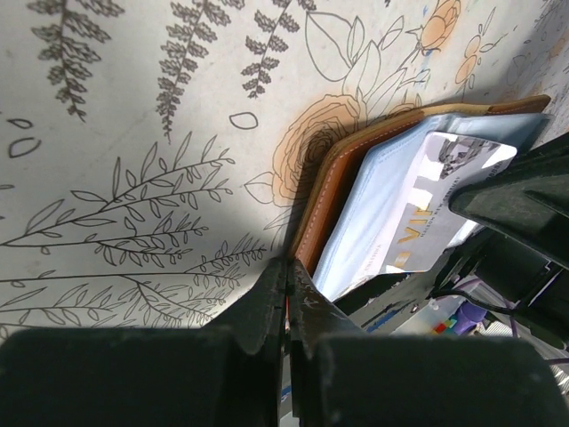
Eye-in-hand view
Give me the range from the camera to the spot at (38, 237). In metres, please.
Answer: 0.077
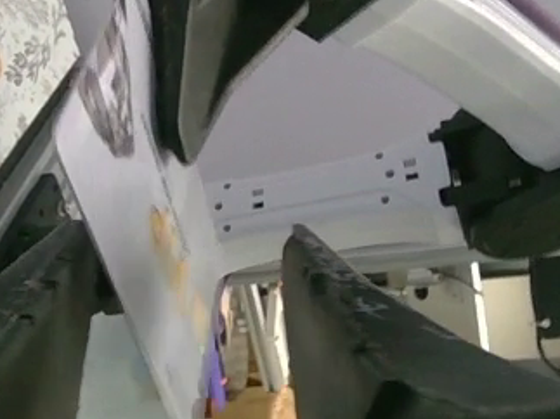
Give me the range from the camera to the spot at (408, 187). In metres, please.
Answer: 0.492
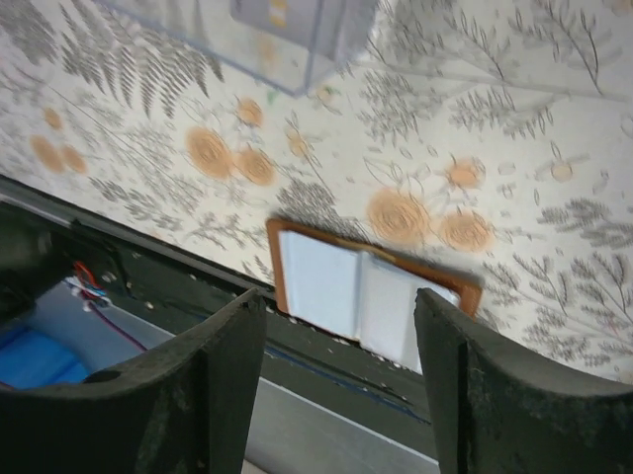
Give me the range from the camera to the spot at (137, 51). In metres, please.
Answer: 0.295
